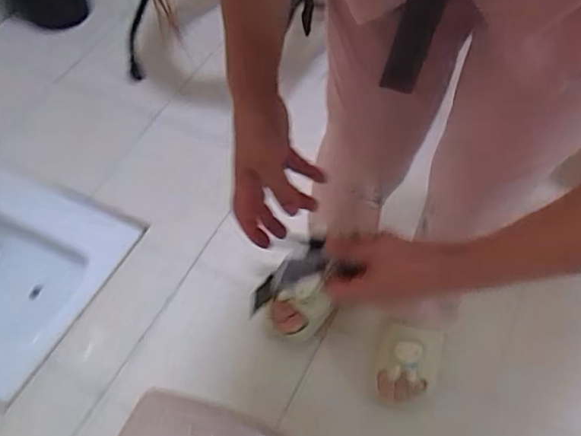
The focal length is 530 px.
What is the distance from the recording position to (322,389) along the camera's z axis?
3.060 ft

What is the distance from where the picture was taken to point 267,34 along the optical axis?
1.544 feet

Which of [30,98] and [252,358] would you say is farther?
[30,98]

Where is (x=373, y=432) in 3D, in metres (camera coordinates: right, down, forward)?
(0.147, 0.387, 0.922)

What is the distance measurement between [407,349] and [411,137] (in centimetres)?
38.2

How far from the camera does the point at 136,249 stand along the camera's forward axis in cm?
113.5

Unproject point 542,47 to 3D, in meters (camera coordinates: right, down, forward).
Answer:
(0.214, -0.143, 0.467)

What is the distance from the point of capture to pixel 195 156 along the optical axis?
1205 mm

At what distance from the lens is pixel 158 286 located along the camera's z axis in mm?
1068

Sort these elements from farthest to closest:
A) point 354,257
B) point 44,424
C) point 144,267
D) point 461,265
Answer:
point 144,267 > point 44,424 > point 354,257 > point 461,265

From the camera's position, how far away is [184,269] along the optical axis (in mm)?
1081

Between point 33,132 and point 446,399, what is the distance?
1.306 metres

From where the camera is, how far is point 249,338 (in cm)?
99.2

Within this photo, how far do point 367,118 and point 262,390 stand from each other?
1.804 ft

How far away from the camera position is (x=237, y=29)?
18.38 inches

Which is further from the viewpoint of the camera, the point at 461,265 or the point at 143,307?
the point at 143,307

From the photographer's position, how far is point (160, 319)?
40.02 inches

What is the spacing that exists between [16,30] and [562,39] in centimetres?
160.8

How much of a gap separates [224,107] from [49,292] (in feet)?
1.882

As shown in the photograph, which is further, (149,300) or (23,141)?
(23,141)

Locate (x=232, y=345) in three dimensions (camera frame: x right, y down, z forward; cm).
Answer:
(-11.0, 24.2, 98.0)

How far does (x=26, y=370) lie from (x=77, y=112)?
85.5 cm

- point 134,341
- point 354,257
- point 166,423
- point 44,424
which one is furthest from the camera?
point 134,341
